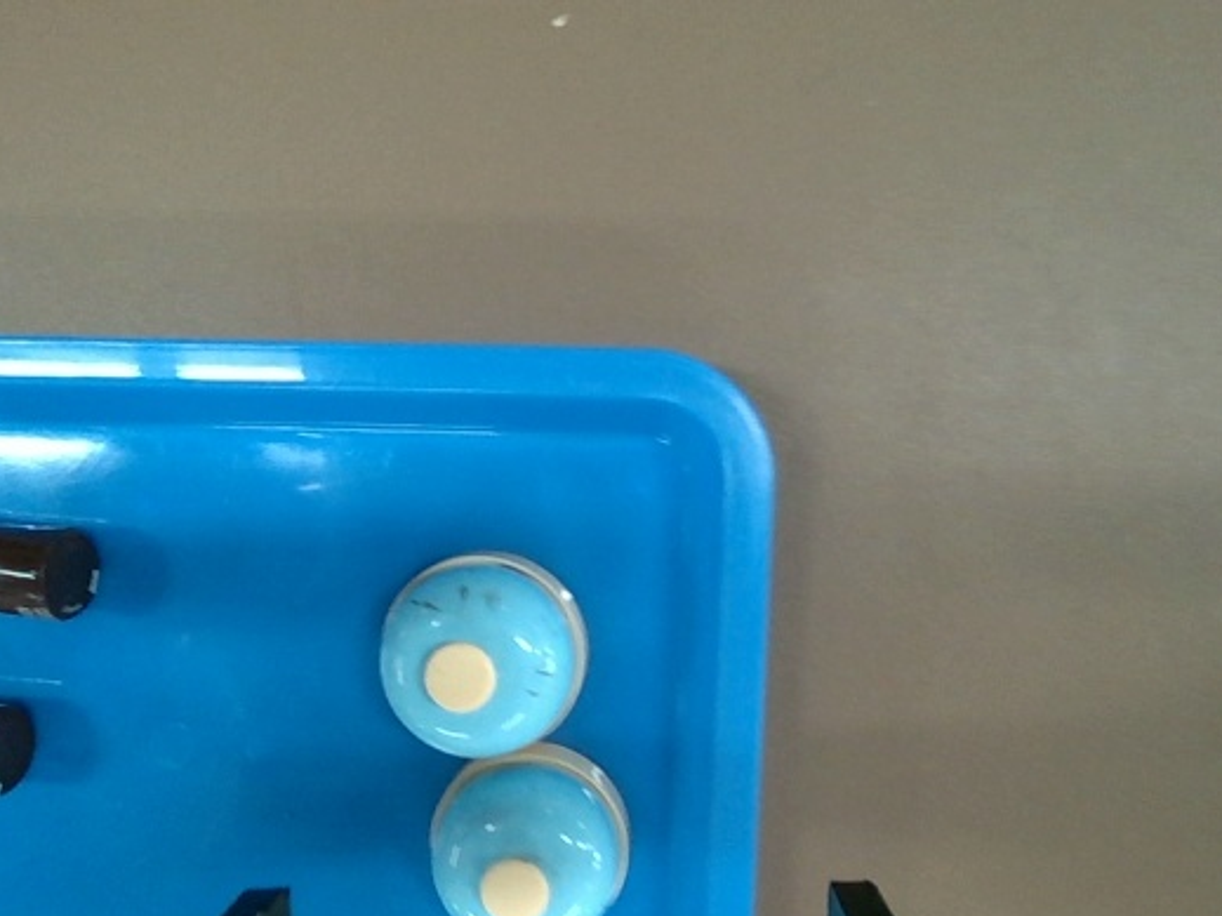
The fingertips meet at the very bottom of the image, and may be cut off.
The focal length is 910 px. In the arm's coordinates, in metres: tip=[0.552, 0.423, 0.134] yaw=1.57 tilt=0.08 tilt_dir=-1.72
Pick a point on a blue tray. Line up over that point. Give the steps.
Blue tray: pixel (262, 488)
Spot straight below the gripper: (617, 706)
Offset right in the picture ≈ -0.115 m
Offset up in the picture ≈ 0.072 m
Picture right, in the arm's axes = (cos(yaw), sin(yaw)) = (cos(1.57), sin(1.57)) = (0.001, 1.000)
Picture up, in the arm's axes = (-sin(yaw), cos(yaw)) = (-1.000, 0.001)
Move = offset right × picture right + offset up × picture up = -0.115 × (0.001, 1.000) + 0.072 × (-1.000, 0.001) = (-0.072, -0.115) m
Goal = tip + move = (0.552, 0.423) + (-0.072, -0.115) = (0.480, 0.308) m
Distance to move = √((-0.072)² + (-0.115)²) = 0.136 m
Already lined up (within 0.02 m)? 0.136 ≥ 0.02, so no
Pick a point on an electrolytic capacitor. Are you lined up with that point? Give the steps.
Electrolytic capacitor: pixel (27, 571)
Spot straight below the gripper: (617, 706)
Offset right in the picture ≈ -0.178 m
Offset up in the picture ≈ 0.048 m
Picture right, in the arm's axes = (cos(yaw), sin(yaw)) = (cos(1.57), sin(1.57)) = (0.001, 1.000)
Picture up, in the arm's axes = (-sin(yaw), cos(yaw)) = (-1.000, 0.001)
Move = offset right × picture right + offset up × picture up = -0.178 × (0.001, 1.000) + 0.048 × (-1.000, 0.001) = (-0.048, -0.178) m
Goal = tip + move = (0.552, 0.423) + (-0.048, -0.178) = (0.504, 0.245) m
Distance to move = √((-0.048)² + (-0.178)²) = 0.184 m
Lined up (within 0.02 m)? 0.184 ≥ 0.02, so no
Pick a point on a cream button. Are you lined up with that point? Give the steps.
Cream button: pixel (460, 669)
Spot straight below the gripper: (617, 706)
Offset right in the picture ≈ -0.041 m
Offset up in the picture ≈ 0.021 m
Picture right, in the arm's axes = (cos(yaw), sin(yaw)) = (cos(1.57), sin(1.57)) = (0.001, 1.000)
Picture up, in the arm's axes = (-sin(yaw), cos(yaw)) = (-1.000, 0.001)
Move = offset right × picture right + offset up × picture up = -0.041 × (0.001, 1.000) + 0.021 × (-1.000, 0.001) = (-0.021, -0.041) m
Goal = tip + move = (0.552, 0.423) + (-0.021, -0.041) = (0.531, 0.382) m
Distance to move = √((-0.021)² + (-0.041)²) = 0.046 m
Lined up (within 0.02 m)? 0.046 ≥ 0.02, so no
